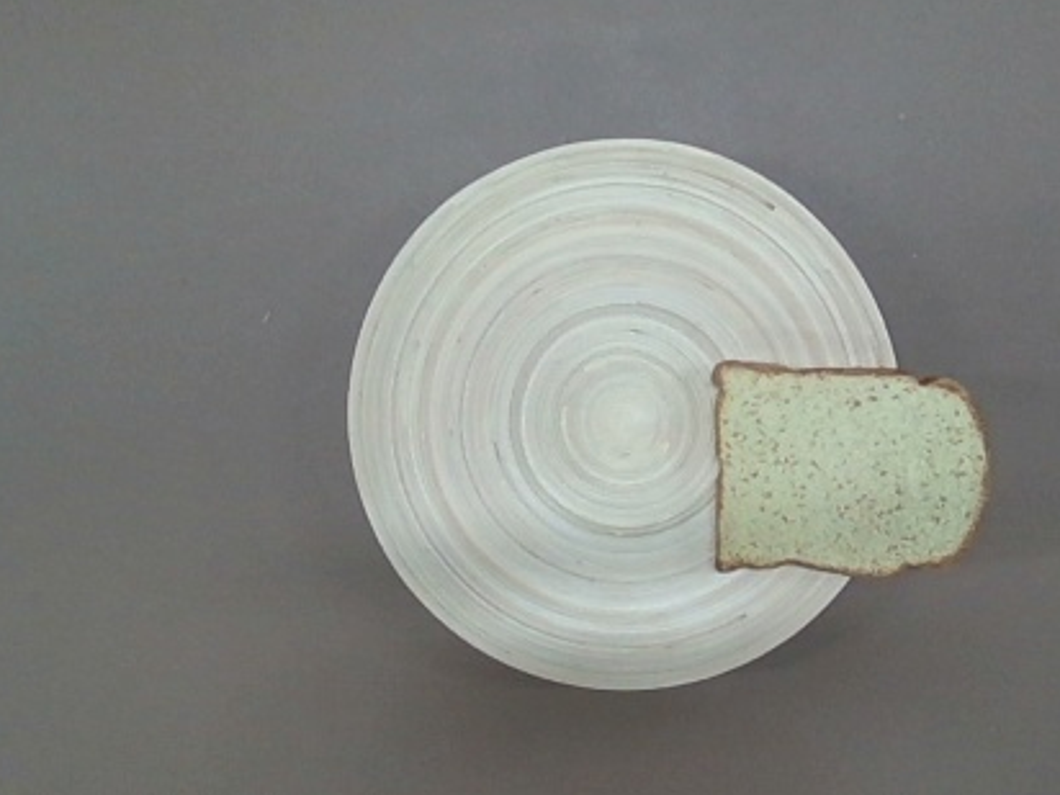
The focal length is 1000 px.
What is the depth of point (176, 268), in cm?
55.9
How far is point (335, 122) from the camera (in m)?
0.55
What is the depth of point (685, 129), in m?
0.55
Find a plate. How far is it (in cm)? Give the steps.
Position in the image: (551, 418)
Edge pixels: (549, 677), (673, 146)
Size in pixels = √((673 − 549)² + (677 − 146)²) = 545 px
True size ≈ 29.6 cm
Distance = focal length × true size / size in pixels = 1000 × 29.6 / 545 = 54.3 cm
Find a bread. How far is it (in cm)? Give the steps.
Position in the image: (847, 472)
Edge pixels: (720, 467), (987, 478)
Size in pixels = √((987 − 720)² + (478 − 467)²) = 267 px
True size ≈ 13.7 cm
Distance = focal length × true size / size in pixels = 1000 × 13.7 / 267 = 51.3 cm
